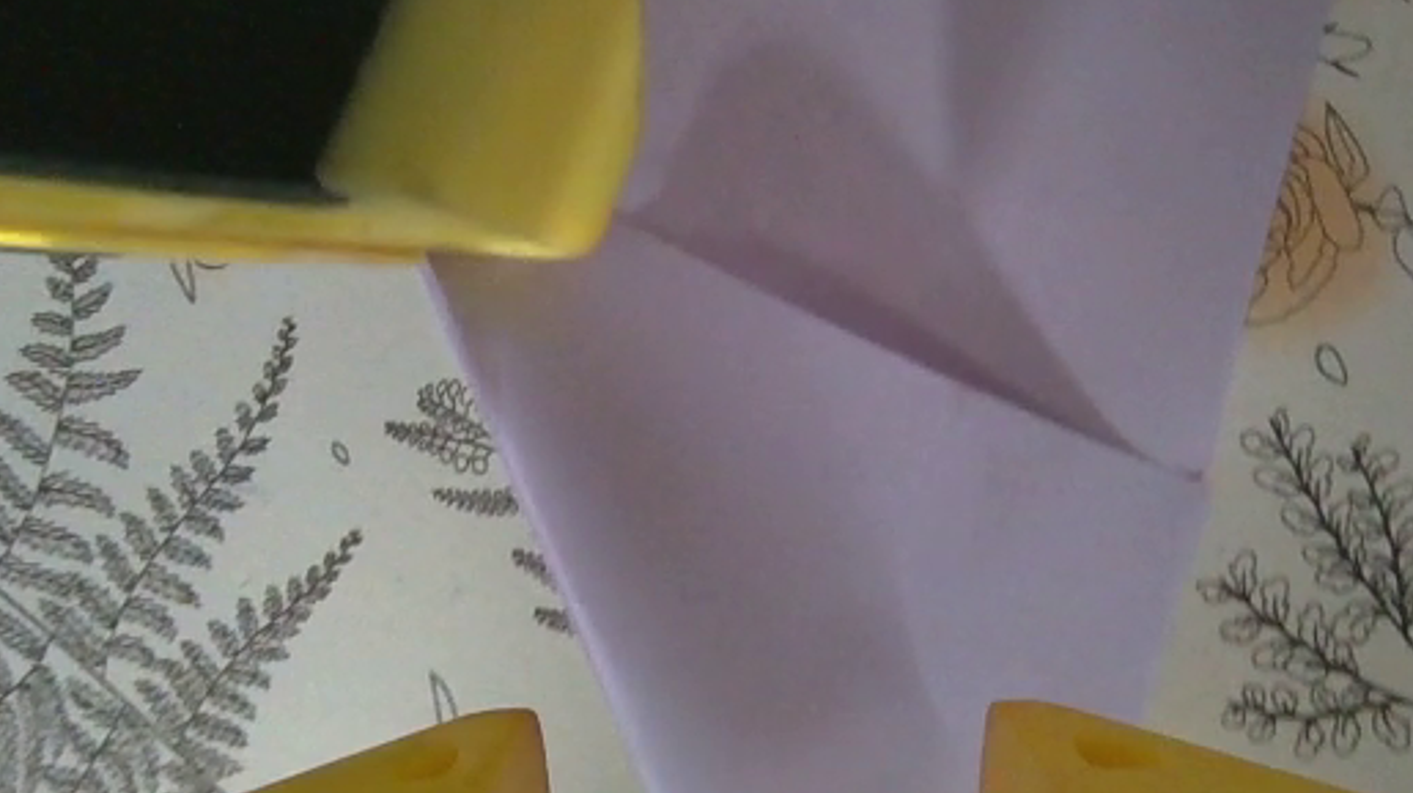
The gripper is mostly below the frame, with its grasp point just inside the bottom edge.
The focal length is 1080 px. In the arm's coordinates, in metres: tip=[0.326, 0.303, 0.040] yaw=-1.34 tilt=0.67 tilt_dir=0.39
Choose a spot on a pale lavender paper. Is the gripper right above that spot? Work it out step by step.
Pale lavender paper: pixel (857, 432)
Where the gripper would land: (787, 730)
Gap right in the image ≈ 0.009 m
Gap up in the image ≈ 0.031 m
Image right, in the arm's axes = (cos(yaw), sin(yaw)) = (cos(-1.34), sin(-1.34)) = (0.229, -0.973)
Image up, in the arm's axes = (-sin(yaw), cos(yaw)) = (0.973, 0.229)
Move = gap right × image right + gap up × image up = 0.009 × (0.229, -0.973) + 0.031 × (0.973, 0.229) = (0.032, -0.002) m
Goal = tip + move = (0.326, 0.303) + (0.032, -0.002) = (0.358, 0.301) m
Length of the move = √(0.032² + (-0.002)²) = 0.032 m
Lined up (within 0.02 m)? 0.032 ≥ 0.02, so no
